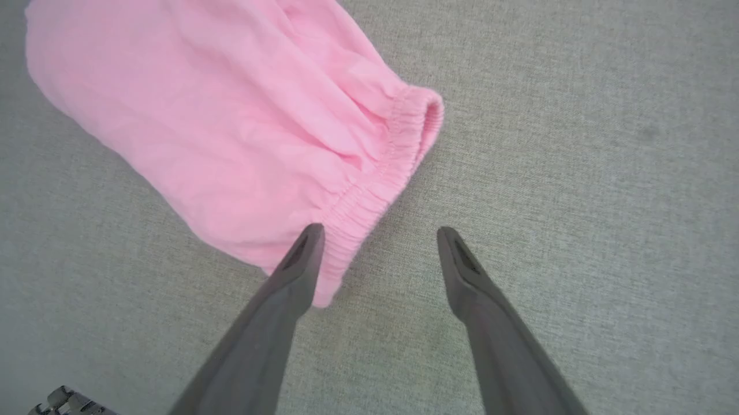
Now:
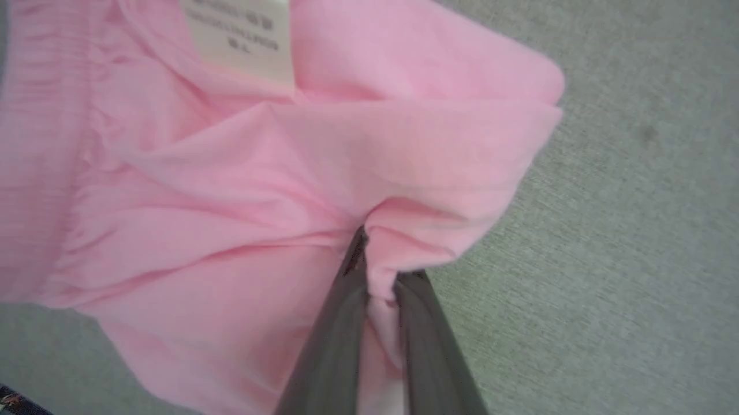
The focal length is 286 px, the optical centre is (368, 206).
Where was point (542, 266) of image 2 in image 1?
[473, 205]
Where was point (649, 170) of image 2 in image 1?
[540, 118]
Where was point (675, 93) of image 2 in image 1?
[546, 61]
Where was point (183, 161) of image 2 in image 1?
[217, 190]
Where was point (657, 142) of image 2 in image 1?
[540, 98]
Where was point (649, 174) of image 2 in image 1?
[540, 121]
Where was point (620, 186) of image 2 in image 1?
[519, 135]
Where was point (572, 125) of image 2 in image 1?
[468, 105]
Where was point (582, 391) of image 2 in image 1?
[541, 301]
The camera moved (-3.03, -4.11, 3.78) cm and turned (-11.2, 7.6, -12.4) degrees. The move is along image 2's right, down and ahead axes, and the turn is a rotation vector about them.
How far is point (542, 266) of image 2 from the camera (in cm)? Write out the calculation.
In image 1: (473, 205)
Lens distortion: small
With the camera's turn undone = (473, 205) rotated by (11.2, -7.6, 12.4) degrees = (437, 168)
Parallax in x = 437 - 542 = -105 px
Pixels from centre = 437 - 368 = 69 px
Depth = (focal length · move right - pixels from centre · move ahead) / parallax = (286 · (-3.03) - 69 · 3.78) / (-105) = (-866.58 - 260.82) / (-105) = -1127.4 / (-105) = 10.7 cm
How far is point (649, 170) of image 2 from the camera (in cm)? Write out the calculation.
In image 1: (540, 118)
Lens distortion: too large to triangulate
Depth ≈ 10.7 cm
